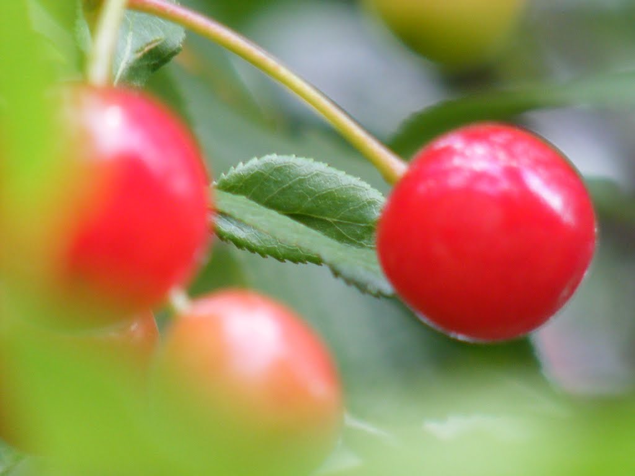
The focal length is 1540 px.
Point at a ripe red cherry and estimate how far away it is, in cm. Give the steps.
Location: (128, 204)
Edge pixels: (128, 318), (129, 89)
Apparent size = √((129 − 128)² + (318 − 89)²) = 229 px
True size ≈ 1.8 cm
Depth = focal length × true size ÷ apparent size = 1540 × 1.8 ÷ 229 = 12.1 cm
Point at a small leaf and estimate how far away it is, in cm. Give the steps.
Location: (294, 242)
Edge pixels: (217, 209), (391, 289)
Apparent size = √((391 − 217)² + (289 − 209)²) = 192 px
True size ≈ 2.0 cm
Depth = focal length × true size ÷ apparent size = 1540 × 2.0 ÷ 192 = 16.0 cm
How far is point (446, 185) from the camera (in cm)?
14.1
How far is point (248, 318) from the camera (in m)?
0.125
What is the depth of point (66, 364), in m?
0.103
